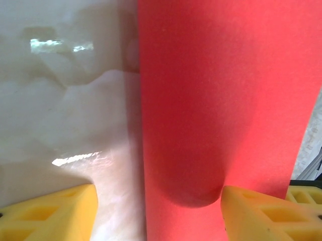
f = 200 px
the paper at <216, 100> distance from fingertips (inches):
2.0
